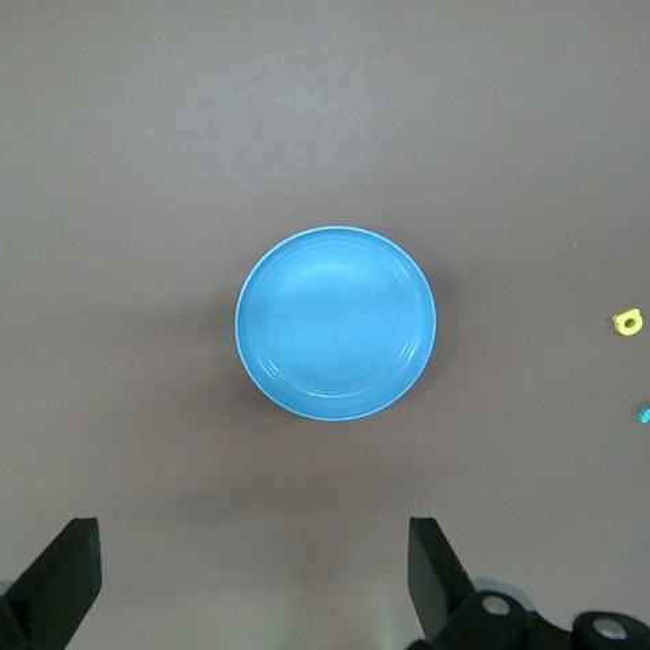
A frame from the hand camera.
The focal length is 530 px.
| forward reach from the fingertips to the blue plate at (333, 325) | 0.376 meters. |
| the blue plate at (333, 325) left/right of gripper | Right. |
| Wrist-cam up/down from the gripper axis toward the blue plate at (333, 325) | Up. |
